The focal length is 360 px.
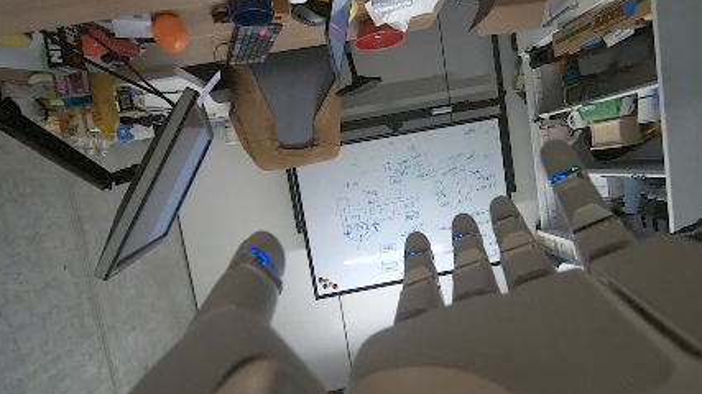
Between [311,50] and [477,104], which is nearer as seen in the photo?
[311,50]

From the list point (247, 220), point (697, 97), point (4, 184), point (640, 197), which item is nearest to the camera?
point (697, 97)

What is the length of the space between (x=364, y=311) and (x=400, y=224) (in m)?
0.632

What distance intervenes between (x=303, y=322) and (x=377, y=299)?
1.574ft

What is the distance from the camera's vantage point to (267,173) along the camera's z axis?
2206mm

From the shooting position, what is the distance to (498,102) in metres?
1.962

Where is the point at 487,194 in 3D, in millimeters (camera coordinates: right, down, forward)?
(777, -12, 1997)

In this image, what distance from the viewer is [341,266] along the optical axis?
2.089m

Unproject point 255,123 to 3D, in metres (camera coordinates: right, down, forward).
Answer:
(-0.446, -0.319, 1.793)

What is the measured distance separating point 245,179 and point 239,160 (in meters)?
0.112

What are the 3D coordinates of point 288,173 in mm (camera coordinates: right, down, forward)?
(-338, -120, 2066)

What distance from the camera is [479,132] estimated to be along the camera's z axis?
1.976 m

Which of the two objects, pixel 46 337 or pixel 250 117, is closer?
pixel 46 337

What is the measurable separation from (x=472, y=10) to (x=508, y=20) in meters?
0.796

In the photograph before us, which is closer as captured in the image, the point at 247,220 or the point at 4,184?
the point at 4,184

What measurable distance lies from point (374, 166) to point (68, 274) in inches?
54.22

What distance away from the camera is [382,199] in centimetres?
203.8

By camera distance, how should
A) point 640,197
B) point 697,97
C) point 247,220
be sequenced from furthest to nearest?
point 247,220, point 640,197, point 697,97

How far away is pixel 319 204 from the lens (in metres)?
2.068

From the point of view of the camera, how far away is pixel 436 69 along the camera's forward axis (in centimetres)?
206.9

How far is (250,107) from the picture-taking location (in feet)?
5.819

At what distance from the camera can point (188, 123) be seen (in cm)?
79.6

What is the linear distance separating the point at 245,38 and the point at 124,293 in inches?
50.30
